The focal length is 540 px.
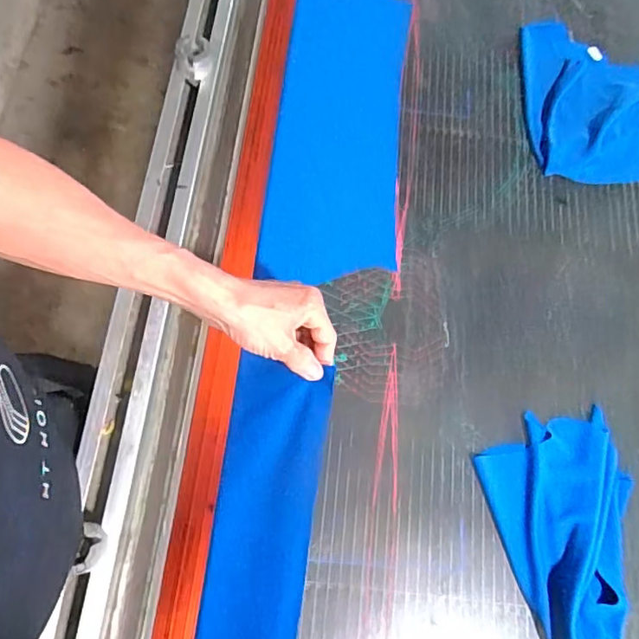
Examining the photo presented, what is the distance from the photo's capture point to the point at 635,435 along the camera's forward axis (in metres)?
0.520

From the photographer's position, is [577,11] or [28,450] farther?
[577,11]

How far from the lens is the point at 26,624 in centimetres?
33.1

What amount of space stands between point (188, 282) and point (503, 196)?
382mm

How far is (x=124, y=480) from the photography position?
0.460m

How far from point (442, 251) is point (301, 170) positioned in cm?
18.5

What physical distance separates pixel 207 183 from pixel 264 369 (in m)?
0.225

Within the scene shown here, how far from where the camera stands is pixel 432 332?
551 mm

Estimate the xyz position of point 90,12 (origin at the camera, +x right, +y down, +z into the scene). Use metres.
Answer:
(-0.645, -0.863, 1.504)

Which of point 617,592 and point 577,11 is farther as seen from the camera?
point 577,11

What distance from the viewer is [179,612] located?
683 mm

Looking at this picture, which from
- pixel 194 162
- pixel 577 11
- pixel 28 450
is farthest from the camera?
pixel 577 11

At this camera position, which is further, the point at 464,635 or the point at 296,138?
the point at 296,138

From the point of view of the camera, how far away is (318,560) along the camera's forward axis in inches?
18.65

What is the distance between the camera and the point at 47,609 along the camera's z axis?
0.370m

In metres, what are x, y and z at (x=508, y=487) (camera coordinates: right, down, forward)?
(0.175, 0.155, 0.497)

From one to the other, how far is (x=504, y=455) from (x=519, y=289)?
17.4 centimetres

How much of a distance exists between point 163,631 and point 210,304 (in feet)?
1.640

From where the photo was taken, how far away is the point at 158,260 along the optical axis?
39.5 cm

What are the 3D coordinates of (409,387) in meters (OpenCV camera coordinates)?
(0.088, 0.068, 0.532)

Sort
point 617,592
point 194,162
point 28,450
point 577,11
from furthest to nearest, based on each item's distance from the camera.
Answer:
1. point 577,11
2. point 194,162
3. point 617,592
4. point 28,450

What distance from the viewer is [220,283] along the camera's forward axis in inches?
16.17

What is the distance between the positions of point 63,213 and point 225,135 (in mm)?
271
